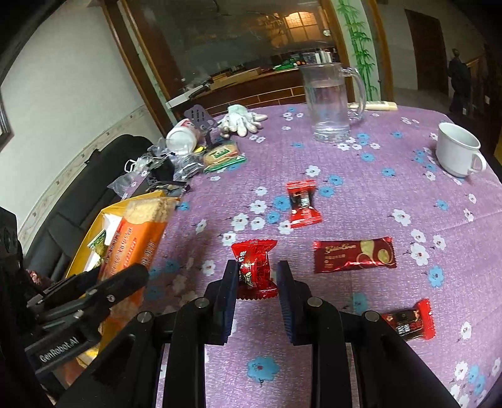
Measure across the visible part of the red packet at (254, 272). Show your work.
Real size ~ 3.9 cm
Opposite edges: (254, 239), (254, 299)
Size in the image = 299 - 239 = 60 px
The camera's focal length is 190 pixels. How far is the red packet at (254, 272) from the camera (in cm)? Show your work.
Distance from the camera = focal length * real size / size in the image = 190 * 3.9 / 60 = 12.3 cm
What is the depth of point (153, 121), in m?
1.537
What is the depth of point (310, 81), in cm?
26.1
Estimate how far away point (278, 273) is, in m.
0.113
